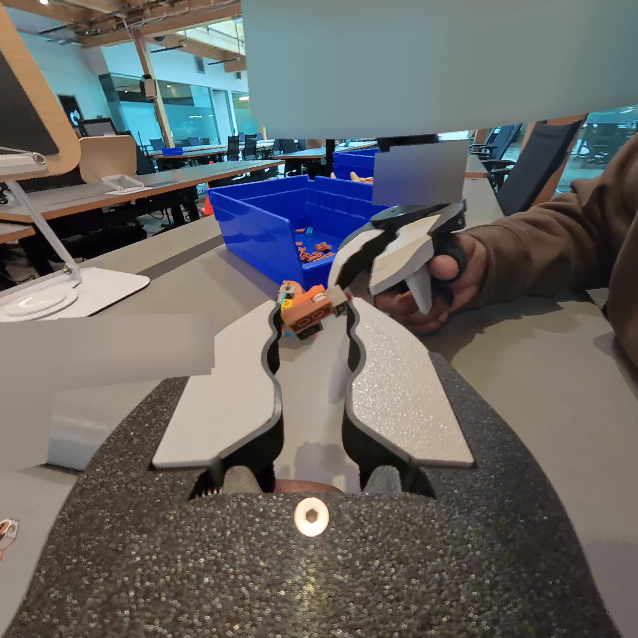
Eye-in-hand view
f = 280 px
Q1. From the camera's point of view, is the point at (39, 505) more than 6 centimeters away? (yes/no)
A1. Yes

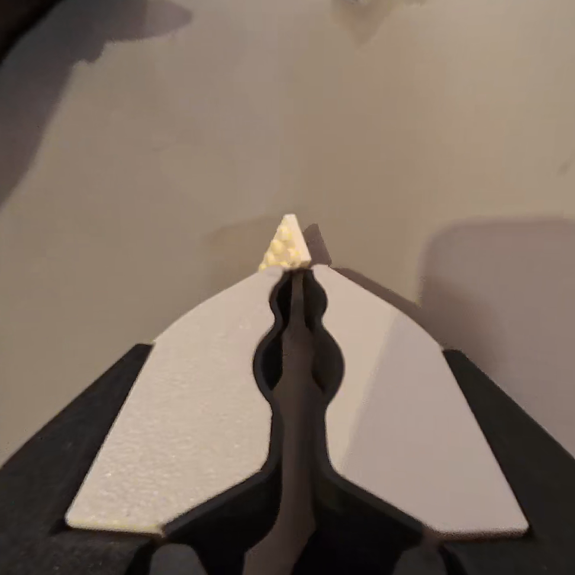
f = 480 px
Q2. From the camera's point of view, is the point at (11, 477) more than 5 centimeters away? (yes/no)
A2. Yes

